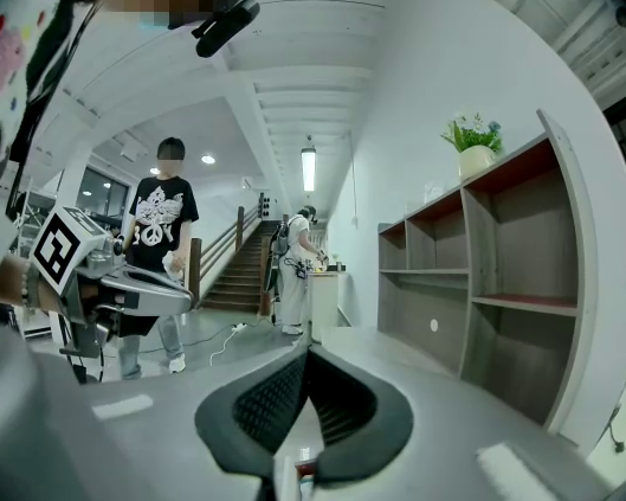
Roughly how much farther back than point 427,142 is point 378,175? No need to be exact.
668 millimeters
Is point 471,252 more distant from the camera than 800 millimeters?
no
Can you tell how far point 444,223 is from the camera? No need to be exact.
612 millimeters
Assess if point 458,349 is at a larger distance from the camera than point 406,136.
no
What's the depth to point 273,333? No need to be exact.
2058 millimeters
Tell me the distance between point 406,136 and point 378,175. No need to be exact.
489 millimeters
